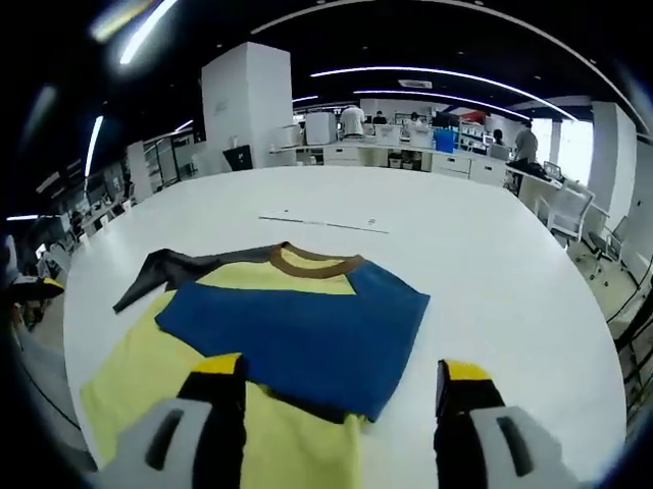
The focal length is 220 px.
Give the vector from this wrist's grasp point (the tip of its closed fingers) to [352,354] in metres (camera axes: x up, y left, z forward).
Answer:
(-0.027, -0.002, 0.044)

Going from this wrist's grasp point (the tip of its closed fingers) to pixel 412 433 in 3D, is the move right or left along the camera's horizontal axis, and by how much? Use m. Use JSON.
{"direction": "right", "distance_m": 0.045}

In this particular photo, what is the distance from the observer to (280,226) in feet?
1.364

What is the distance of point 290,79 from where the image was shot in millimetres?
2562

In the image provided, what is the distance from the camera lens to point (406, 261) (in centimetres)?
29.8

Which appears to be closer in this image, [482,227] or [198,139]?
[482,227]

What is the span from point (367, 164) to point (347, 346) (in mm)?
2598

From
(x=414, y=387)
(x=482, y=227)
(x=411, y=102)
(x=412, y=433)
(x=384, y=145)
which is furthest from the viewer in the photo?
(x=411, y=102)

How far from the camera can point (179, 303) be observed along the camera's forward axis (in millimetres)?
229

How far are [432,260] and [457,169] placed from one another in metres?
2.017

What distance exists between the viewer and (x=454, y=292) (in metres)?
0.237

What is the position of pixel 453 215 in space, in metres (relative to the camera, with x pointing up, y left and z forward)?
(0.099, -0.265, 0.429)

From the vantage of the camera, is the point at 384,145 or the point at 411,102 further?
the point at 411,102

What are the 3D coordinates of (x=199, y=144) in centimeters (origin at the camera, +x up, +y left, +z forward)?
(191.5, 228.8, 265.2)

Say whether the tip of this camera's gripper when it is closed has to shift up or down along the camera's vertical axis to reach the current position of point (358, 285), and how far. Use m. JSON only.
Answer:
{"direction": "up", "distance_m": 0.023}

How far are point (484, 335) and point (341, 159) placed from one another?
2347 millimetres

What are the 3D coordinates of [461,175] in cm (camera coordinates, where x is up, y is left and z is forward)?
(83.5, -125.1, 177.3)

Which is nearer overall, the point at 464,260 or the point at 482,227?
the point at 464,260

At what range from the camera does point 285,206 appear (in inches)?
20.16

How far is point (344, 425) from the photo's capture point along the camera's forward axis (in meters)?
0.123

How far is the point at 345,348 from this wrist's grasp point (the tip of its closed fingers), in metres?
0.054

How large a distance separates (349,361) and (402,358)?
45 millimetres

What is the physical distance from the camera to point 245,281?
26.4cm

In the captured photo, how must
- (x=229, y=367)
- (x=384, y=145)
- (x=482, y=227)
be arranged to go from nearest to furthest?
(x=229, y=367) → (x=482, y=227) → (x=384, y=145)

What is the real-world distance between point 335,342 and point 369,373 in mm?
43

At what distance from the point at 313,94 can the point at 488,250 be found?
665.6 centimetres

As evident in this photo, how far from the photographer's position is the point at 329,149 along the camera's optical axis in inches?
85.64
